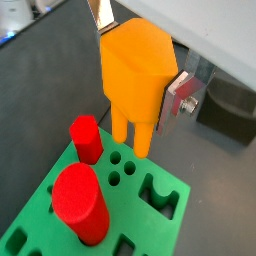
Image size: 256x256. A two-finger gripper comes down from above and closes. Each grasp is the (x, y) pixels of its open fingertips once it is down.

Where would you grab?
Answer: [[56, 230], [104, 177]]

